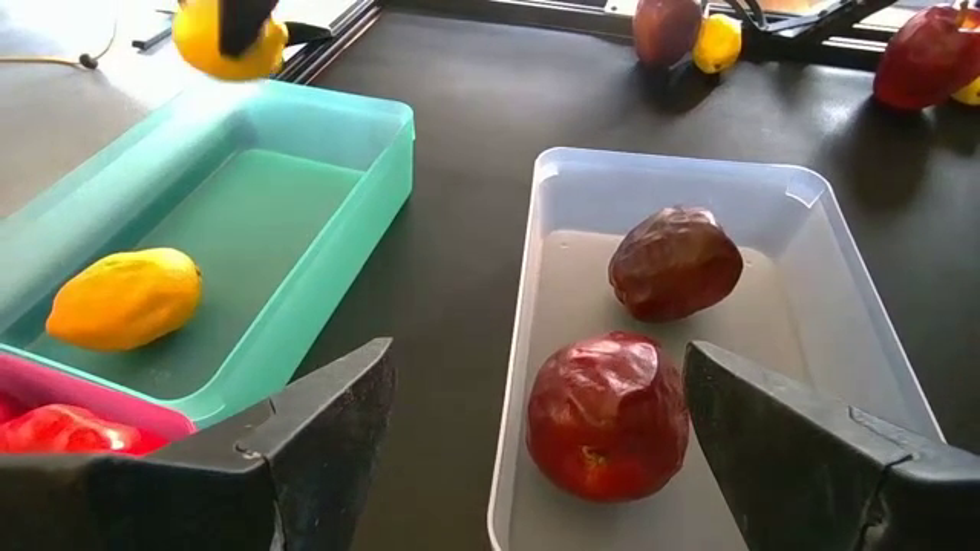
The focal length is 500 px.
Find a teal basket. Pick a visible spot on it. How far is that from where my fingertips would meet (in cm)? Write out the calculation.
Where the fingertips would meet: at (540, 368), depth ≈ 11.0 cm
Teal basket: at (256, 178), depth ≈ 40.4 cm
Forward = object depth − fingertip depth = 40.4 − 11.0 = 29.4 cm
Right of the fingertips ≈ -20.5 cm
Down from the fingertips ≈ -10.4 cm
Total distance = √(forward² + right² + down²) = √(29.4² + (-20.5)² + (-10.4)²) = 37.3 cm
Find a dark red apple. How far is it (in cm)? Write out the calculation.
Pixel: (607, 407)
Opposite edges: (607, 334), (607, 501)
Apparent span = 501 − 334 = 167 px
True span ≈ 7.0 cm
Depth = focal length × true span ÷ apparent span = 500 × 7.0 ÷ 167 = 21.0 cm
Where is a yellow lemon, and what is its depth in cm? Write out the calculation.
Pixel: (127, 300)
Opposite edges: (117, 254), (129, 349)
Apparent span = √((129 − 117)² + (349 − 254)²) = 96 px
True span ≈ 5.4 cm
Depth = focal length × true span ÷ apparent span = 500 × 5.4 ÷ 96 = 28.1 cm
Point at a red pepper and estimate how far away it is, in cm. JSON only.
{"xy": [55, 427], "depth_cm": 19.6}
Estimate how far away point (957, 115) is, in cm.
46.1
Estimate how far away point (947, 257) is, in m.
0.350
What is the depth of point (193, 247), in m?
0.356
